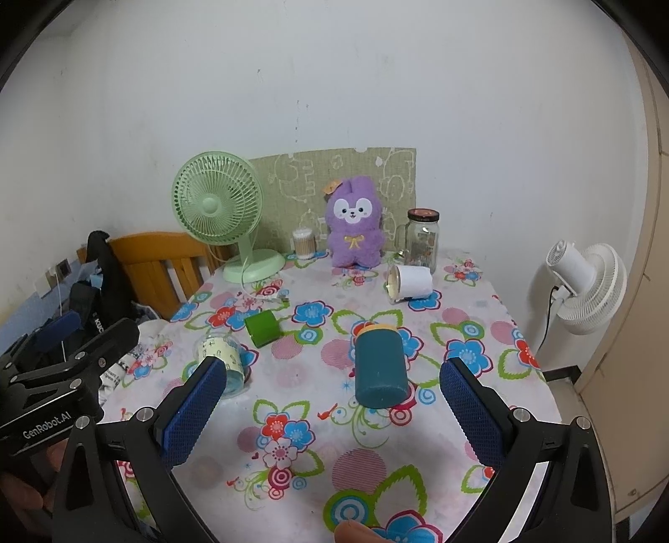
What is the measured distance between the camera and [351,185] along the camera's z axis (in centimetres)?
60.0

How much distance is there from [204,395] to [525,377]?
401 mm

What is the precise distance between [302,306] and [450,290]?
1.018 ft

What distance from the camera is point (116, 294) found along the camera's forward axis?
0.74 metres

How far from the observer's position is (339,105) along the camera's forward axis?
0.52 m

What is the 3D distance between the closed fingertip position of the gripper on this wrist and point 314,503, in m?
0.20

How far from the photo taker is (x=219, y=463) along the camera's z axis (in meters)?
0.23

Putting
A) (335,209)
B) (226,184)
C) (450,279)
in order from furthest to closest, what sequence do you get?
(335,209) > (450,279) > (226,184)

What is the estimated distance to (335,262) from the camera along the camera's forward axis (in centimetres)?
63.2

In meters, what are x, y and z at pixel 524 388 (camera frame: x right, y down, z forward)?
(0.273, 0.145, 0.269)

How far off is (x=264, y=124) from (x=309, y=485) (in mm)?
739

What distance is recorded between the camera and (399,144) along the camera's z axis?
0.56 m

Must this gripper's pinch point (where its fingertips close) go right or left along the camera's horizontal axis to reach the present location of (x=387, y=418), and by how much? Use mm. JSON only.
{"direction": "right", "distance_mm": 66}

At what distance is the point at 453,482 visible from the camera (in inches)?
7.47

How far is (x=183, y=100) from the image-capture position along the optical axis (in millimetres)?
517

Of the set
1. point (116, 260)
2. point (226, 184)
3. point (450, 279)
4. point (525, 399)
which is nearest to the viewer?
point (525, 399)

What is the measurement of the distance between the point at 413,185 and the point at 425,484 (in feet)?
2.07

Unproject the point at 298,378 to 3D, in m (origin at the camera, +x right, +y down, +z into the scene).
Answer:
(-0.048, 0.131, 0.348)

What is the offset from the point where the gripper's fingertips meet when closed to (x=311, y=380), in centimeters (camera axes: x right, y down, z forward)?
(-3.0, 9.5, 21.3)

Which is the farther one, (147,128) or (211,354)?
(147,128)

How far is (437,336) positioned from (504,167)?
520 mm

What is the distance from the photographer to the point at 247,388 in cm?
33.4

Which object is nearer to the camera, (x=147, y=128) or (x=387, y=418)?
(x=387, y=418)

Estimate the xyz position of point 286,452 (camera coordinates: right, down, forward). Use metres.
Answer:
(-0.053, 0.191, 0.248)

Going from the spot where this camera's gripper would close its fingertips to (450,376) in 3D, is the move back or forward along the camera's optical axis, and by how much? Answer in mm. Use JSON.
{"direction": "back", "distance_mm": 29}

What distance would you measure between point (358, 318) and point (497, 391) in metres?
0.27

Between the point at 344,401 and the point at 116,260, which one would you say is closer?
the point at 344,401
